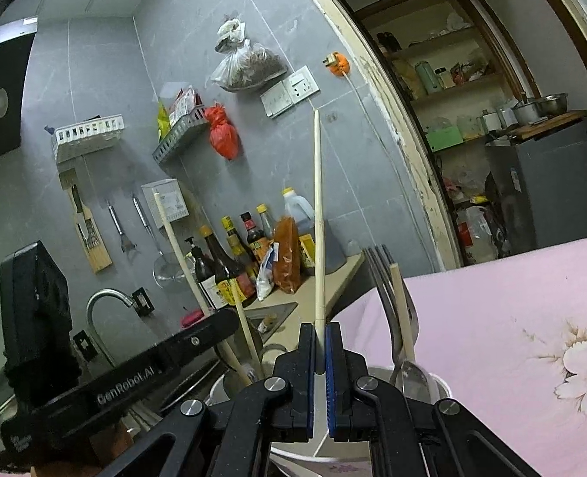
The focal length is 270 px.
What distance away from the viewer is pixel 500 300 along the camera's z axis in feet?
0.882

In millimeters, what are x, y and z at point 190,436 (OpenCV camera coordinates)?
(-29, 51, 52)

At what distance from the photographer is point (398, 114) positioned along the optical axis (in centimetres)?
57.5

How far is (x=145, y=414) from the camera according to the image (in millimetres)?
371

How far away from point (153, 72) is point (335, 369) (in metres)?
1.303

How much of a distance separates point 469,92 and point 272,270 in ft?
5.901

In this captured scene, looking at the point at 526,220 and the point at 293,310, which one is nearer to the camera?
the point at 293,310

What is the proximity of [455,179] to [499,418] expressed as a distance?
1.838 meters

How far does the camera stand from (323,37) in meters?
0.563

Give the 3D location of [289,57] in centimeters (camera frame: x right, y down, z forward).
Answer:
(-2.3, -51.0, 62.6)

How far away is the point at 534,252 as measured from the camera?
28.3cm

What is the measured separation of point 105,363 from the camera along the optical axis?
1.762ft

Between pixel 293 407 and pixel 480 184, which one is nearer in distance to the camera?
pixel 293 407

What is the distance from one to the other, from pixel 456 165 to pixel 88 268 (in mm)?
2070

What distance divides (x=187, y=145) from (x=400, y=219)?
0.771 meters

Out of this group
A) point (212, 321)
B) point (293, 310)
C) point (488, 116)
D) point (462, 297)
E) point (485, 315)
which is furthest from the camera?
point (488, 116)

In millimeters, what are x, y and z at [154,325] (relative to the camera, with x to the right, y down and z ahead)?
(-442, 260, 729)

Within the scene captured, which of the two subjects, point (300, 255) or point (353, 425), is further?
point (300, 255)

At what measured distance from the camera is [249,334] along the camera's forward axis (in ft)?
0.650

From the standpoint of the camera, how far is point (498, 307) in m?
0.263

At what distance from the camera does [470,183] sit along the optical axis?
5.049ft

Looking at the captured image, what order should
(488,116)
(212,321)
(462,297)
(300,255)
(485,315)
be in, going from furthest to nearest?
(488,116), (300,255), (462,297), (485,315), (212,321)

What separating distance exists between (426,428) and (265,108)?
31.33 inches
